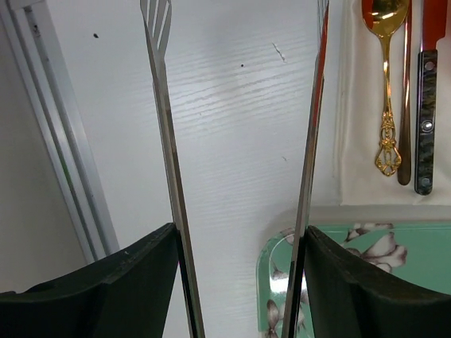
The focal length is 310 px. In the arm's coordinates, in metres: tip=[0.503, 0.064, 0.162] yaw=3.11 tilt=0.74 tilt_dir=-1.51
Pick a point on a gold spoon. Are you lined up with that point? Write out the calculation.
Gold spoon: pixel (387, 79)
Where the gripper would land if lowered straight down: (258, 191)
Error right in the image ≈ 0.105 m
Error up in the image ≈ 0.095 m
Image right, in the arm's axes = (cos(yaw), sin(yaw)) = (cos(3.11), sin(3.11)) = (-1.000, 0.032)
Image up, in the arm's axes = (-sin(yaw), cos(yaw)) = (-0.032, -1.000)
Move = error right × image right + error up × image up = 0.105 × (-1.000, 0.032) + 0.095 × (-0.032, -1.000) = (-0.108, -0.092) m
Target = tip + move = (0.503, 0.064) + (-0.108, -0.092) = (0.395, -0.028) m
Distance to move = √((-0.108)² + (-0.092)²) = 0.142 m
Lined up (within 0.02 m)? 0.142 ≥ 0.02, so no
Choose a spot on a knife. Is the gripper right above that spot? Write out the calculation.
Knife: pixel (425, 104)
Where the gripper would land if lowered straight down: (258, 191)
Error right in the image ≈ 0.137 m
Error up in the image ≈ 0.075 m
Image right, in the arm's axes = (cos(yaw), sin(yaw)) = (cos(3.11), sin(3.11)) = (-1.000, 0.032)
Image up, in the arm's axes = (-sin(yaw), cos(yaw)) = (-0.032, -1.000)
Move = error right × image right + error up × image up = 0.137 × (-1.000, 0.032) + 0.075 × (-0.032, -1.000) = (-0.139, -0.071) m
Target = tip + move = (0.503, 0.064) + (-0.139, -0.071) = (0.364, -0.007) m
Distance to move = √((-0.139)² + (-0.071)²) = 0.156 m
Lined up (within 0.02 m)? 0.156 ≥ 0.02, so no
